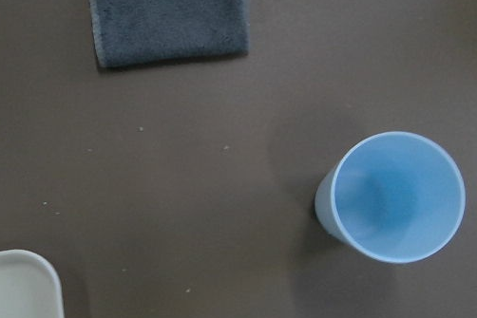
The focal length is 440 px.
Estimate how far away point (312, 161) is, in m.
0.334
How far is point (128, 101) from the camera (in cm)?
34.8
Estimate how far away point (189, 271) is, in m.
0.330
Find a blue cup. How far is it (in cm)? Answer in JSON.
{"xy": [391, 200], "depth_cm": 32.1}
